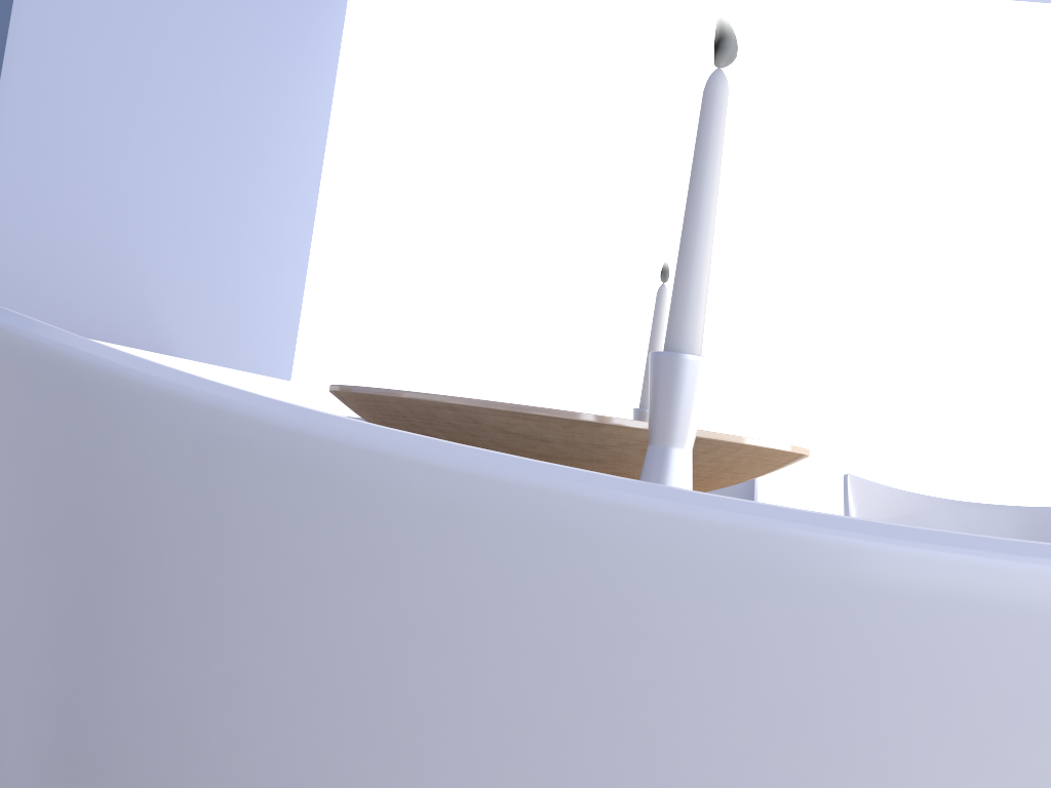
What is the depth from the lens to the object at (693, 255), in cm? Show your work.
Edge pixels: (717, 26), (672, 487)
True size across the line of sight ≈ 29.5 cm
Size in the image = √((717 - 672)² + (487 - 26)²) = 463 px
Focal length ≈ 910 px
Depth = focal length × true size / size in the image = 910 × 29.5 / 463 = 58.0 cm
